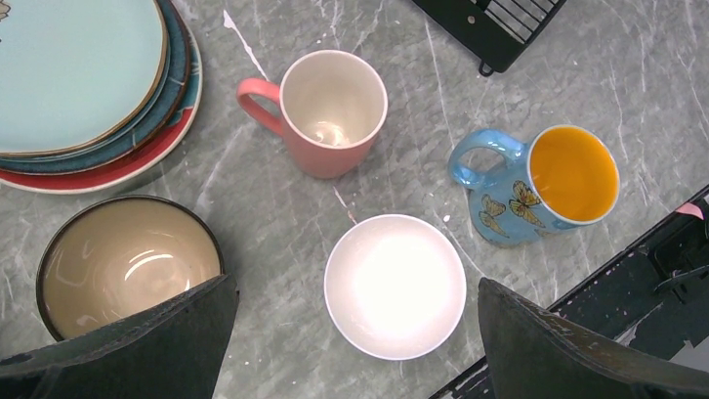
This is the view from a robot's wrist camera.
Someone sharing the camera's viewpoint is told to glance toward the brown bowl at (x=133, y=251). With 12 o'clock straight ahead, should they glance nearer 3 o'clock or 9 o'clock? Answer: 9 o'clock
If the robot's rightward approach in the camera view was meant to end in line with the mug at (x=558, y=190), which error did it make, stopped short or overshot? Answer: Stopped short
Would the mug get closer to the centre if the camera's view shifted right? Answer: Yes
